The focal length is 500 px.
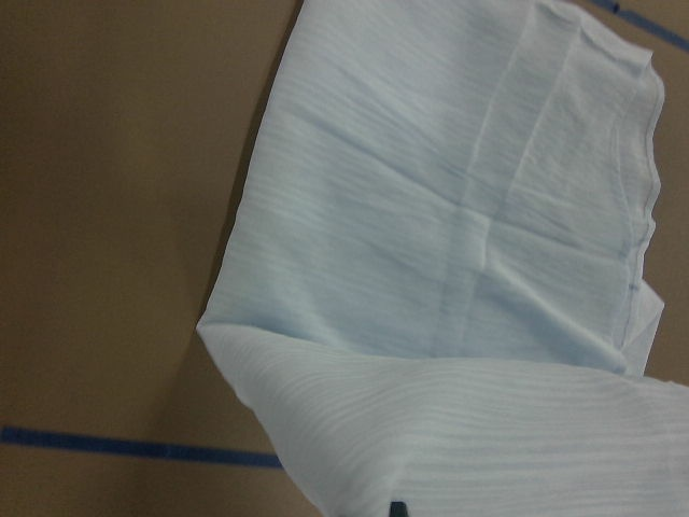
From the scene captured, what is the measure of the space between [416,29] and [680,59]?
262 mm

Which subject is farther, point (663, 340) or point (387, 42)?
point (663, 340)

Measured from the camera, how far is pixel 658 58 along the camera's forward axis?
1.407 feet

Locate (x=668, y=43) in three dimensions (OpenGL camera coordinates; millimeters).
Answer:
(281, 189, -432)

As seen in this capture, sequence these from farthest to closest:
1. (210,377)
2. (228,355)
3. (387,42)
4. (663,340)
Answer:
(663,340) → (387,42) → (210,377) → (228,355)

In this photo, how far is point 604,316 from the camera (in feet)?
1.38

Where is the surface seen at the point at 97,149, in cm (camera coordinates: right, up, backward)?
(-14.3, 6.5, -28.9)

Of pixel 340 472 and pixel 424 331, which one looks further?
pixel 424 331

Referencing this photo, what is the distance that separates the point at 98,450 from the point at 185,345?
7.8 cm

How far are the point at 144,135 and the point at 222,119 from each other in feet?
0.15

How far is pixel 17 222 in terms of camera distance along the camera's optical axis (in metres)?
0.28

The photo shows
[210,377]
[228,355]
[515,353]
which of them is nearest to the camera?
[228,355]

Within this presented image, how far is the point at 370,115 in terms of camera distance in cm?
34.0

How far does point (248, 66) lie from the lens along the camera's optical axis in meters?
0.32

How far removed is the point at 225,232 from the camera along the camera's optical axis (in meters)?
0.31

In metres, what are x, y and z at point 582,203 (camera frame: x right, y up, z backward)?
(0.194, 0.048, -0.409)

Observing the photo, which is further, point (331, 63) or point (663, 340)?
point (663, 340)

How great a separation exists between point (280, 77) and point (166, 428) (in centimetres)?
22.9

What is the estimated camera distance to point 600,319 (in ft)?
1.37

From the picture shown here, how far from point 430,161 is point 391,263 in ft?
0.26

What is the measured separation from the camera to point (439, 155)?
361 mm

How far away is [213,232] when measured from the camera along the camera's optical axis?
0.31 meters

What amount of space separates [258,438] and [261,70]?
237mm
